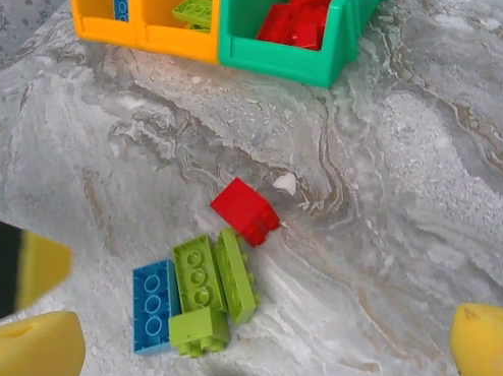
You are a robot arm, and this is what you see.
Work out how much the end effector should move sideways and vertically to point at the lime green lego near (201, 330).
left 4.1 cm and down 13.3 cm
Work out how far left or right the blue brick near (155, 279) is from the claw.
left 8.3 cm
Test item: indicate whether the long lime green brick near (232, 261) is located left or right of the gripper.
left
Along the approach vector, what's the offset from the TCP to the blue brick near (155, 279)?
17.5 cm
The red lego near (243, 208), left of the hand or right of it?
left
The lime green lego near (201, 330): how far in front of the fingers, along the direction the hand points?
12.4 cm
